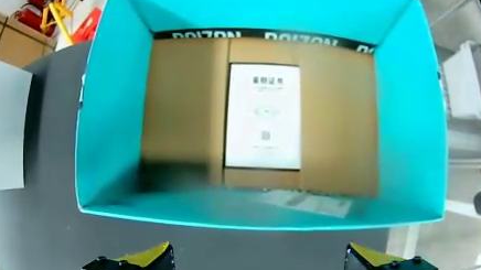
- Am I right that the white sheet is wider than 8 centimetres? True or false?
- True.
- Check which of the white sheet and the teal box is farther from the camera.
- The white sheet.
